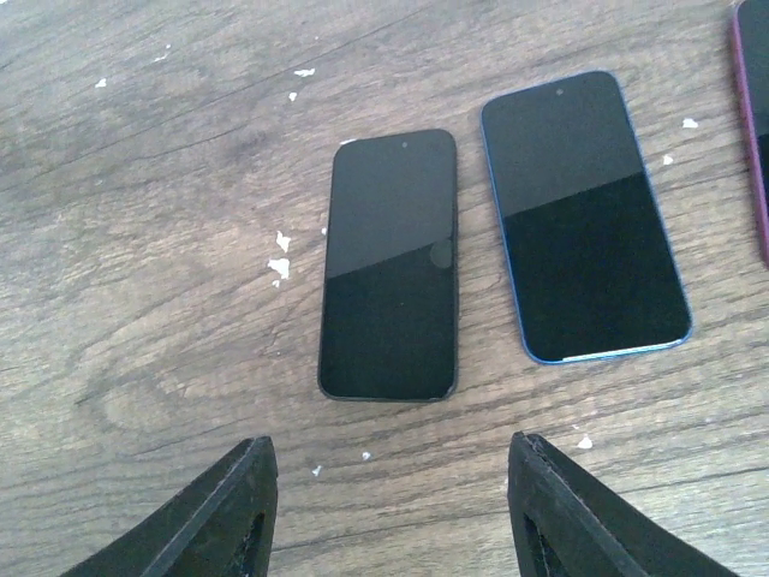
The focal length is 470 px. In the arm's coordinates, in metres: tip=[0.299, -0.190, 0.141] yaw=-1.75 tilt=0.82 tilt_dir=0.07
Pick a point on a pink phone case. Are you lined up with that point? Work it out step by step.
Pink phone case: pixel (751, 150)
Spot straight below the gripper: (469, 465)
Offset right in the image ≈ 0.141 m
Offset up in the image ≈ 0.134 m
Image right, in the arm's axes = (cos(yaw), sin(yaw)) = (cos(-1.75), sin(-1.75)) = (-0.178, -0.984)
Image up, in the arm's axes = (-sin(yaw), cos(yaw)) = (0.984, -0.178)
Move = offset right * image right + offset up * image up = 0.141 * (-0.178, -0.984) + 0.134 * (0.984, -0.178) = (0.107, -0.163) m
Goal = tip + move = (0.299, -0.190) + (0.107, -0.163) = (0.406, -0.353) m
Distance to move = sqrt(0.107^2 + (-0.163)^2) = 0.195 m
Lined up (within 0.02 m)? 0.195 >= 0.02, so no
